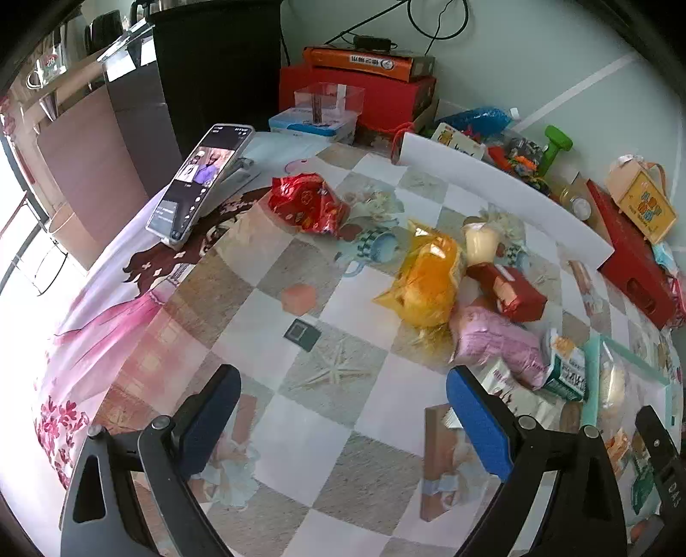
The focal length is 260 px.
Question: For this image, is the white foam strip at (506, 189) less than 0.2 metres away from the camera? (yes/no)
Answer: No.

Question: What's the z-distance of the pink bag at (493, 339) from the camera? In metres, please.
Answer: 0.170 metres.

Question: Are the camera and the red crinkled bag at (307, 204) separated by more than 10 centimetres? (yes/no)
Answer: Yes.

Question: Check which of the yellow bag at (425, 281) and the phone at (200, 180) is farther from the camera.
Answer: The phone.

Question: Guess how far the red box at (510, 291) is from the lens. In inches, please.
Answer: 7.3 inches.

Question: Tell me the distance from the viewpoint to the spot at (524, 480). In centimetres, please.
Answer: 4.2 centimetres.

